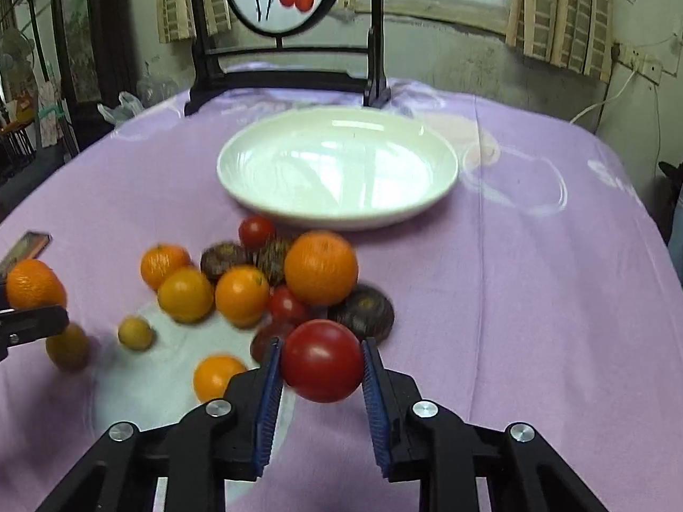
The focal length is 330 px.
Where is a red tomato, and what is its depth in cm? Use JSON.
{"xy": [322, 361], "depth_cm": 10.3}
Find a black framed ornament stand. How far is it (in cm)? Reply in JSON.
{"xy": [287, 3], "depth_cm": 39.6}
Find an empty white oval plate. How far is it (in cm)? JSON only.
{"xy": [337, 168], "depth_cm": 35.4}
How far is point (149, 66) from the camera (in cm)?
127.0
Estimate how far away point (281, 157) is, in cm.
37.6
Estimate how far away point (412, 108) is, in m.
0.470
